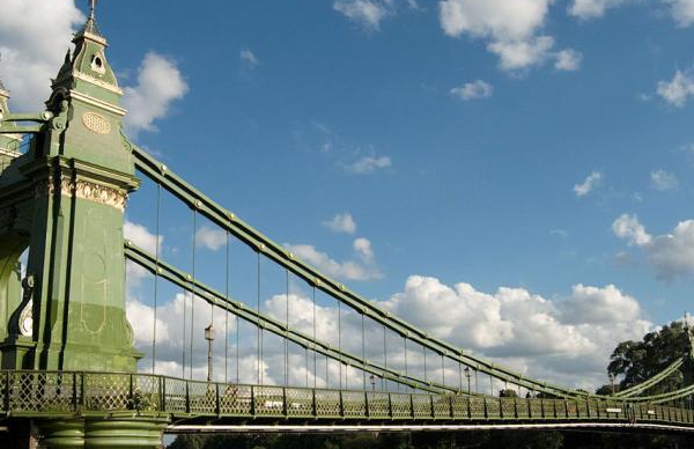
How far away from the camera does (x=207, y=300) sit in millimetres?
31278

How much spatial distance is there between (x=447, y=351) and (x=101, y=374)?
71.7 ft

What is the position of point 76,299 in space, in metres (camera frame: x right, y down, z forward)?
(-7.23, 2.00, 22.71)

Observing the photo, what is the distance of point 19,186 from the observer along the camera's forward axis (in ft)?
82.4

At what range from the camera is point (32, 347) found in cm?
2177

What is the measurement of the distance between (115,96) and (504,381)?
26325mm

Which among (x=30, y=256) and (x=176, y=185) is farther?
(x=176, y=185)

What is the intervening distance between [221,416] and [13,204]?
9.00 meters

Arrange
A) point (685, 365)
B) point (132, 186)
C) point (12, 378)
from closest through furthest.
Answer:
point (12, 378), point (132, 186), point (685, 365)

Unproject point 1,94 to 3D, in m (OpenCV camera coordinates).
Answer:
(-11.95, -4.49, 29.53)

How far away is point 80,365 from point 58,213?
4135 mm

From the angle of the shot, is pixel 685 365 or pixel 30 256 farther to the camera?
pixel 685 365

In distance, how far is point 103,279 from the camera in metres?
23.4

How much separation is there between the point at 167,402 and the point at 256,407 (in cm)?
345

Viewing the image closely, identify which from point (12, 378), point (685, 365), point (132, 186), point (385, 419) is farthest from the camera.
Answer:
point (685, 365)

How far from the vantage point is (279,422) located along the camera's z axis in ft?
86.5

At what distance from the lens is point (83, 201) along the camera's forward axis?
2342cm

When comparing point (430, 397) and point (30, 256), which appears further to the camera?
point (430, 397)

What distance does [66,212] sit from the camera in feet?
75.8

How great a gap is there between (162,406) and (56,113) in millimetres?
8710

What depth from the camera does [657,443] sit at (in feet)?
255

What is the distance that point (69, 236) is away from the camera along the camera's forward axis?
23.0m

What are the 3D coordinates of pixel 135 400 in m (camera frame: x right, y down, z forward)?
(-5.38, 4.49, 21.55)
